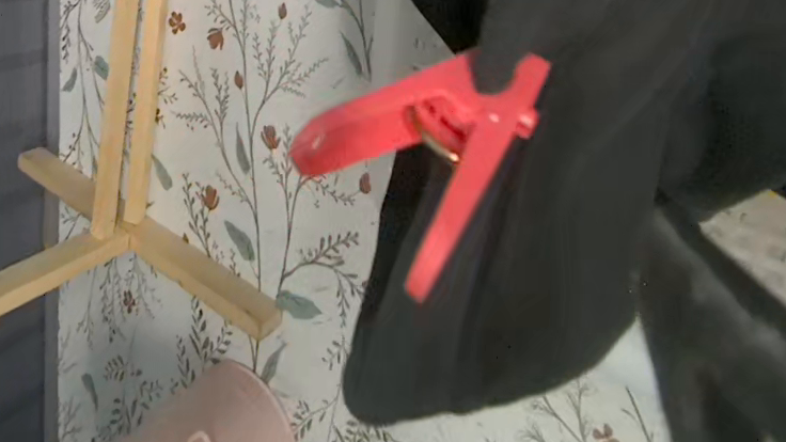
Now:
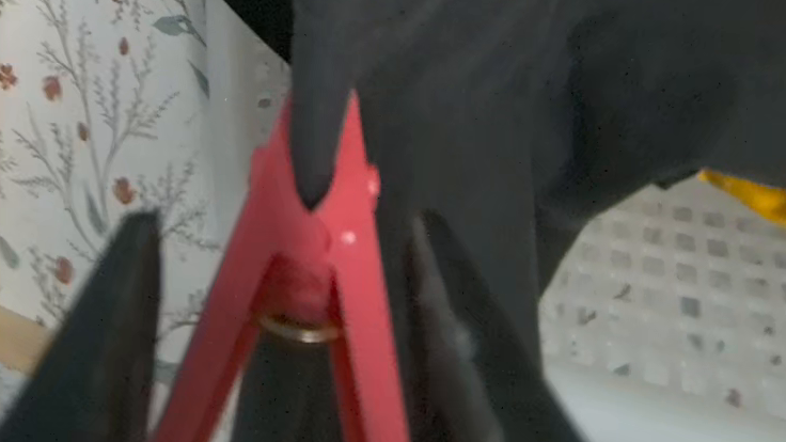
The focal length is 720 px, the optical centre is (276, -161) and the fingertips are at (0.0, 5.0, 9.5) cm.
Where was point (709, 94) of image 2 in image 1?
out of view
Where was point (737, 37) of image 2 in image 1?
out of view
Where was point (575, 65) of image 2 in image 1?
[714, 77]
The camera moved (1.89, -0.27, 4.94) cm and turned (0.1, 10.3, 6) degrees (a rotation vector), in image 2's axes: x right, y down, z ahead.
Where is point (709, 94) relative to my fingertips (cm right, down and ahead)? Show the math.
Match in image 1: out of view, so can't triangulate
Depth by eye ≈ 19.0 cm
Right of the camera ≈ 11.4 cm
Down from the camera ≈ 6.3 cm
Offset = (right, down, depth) − fingertips = (11.4, 6.3, 19.0) − (0.0, 5.0, 9.5) = (11.4, 1.3, 9.5) cm
Between the fingers? no
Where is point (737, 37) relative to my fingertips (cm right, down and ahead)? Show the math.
Match in image 1: out of view, so can't triangulate
Depth by eye ≈ 19.4 cm
Right of the camera ≈ 12.4 cm
Down from the camera ≈ 5.0 cm
Offset = (right, down, depth) − fingertips = (12.4, 5.0, 19.4) − (0.0, 5.0, 9.5) = (12.4, 0.0, 9.9) cm
Between the fingers? no
